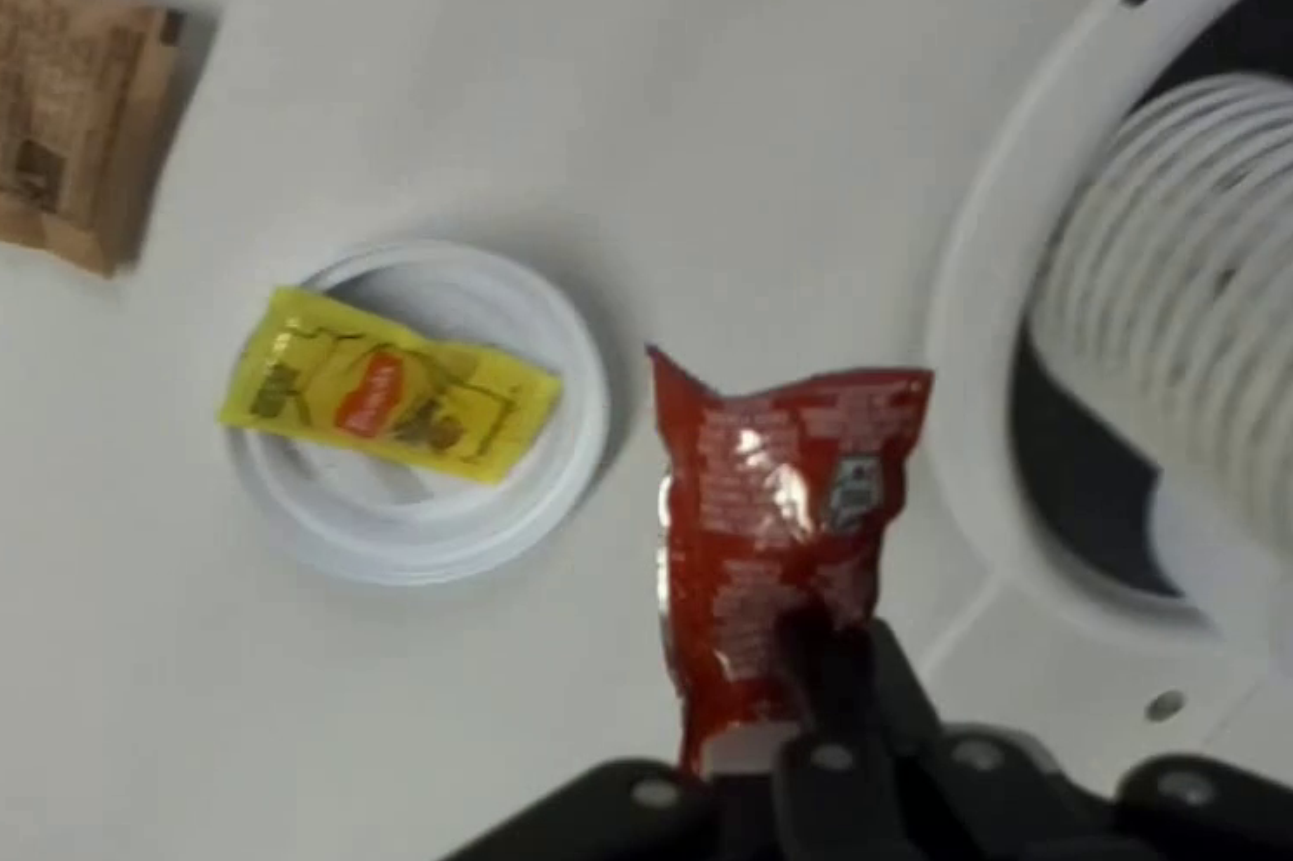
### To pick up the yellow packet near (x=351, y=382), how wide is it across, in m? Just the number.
0.034

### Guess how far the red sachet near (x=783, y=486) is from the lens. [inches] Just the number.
5.8

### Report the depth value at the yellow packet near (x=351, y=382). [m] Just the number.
0.310

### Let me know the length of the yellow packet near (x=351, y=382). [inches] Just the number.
3.1

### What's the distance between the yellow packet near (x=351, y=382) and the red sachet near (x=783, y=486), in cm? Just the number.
18.4

